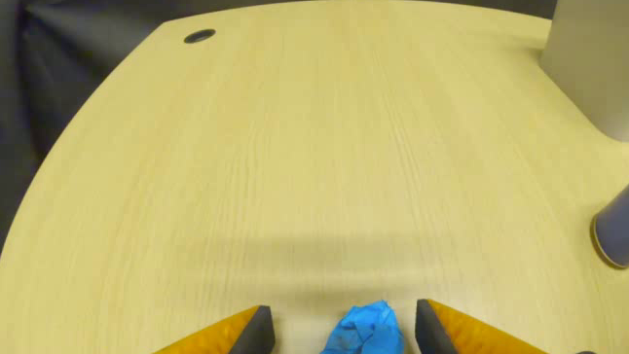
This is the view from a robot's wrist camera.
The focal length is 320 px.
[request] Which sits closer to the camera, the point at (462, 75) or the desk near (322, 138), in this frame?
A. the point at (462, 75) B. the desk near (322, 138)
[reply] B.
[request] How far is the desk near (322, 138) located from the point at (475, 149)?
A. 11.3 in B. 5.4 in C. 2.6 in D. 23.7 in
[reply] B.
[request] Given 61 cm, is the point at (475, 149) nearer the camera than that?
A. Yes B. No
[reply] A.
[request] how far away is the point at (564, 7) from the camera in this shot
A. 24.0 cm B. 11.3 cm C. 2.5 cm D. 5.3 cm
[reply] A.
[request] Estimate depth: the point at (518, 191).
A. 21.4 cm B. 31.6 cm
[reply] A.
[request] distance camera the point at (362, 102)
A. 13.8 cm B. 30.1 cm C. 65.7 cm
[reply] B.
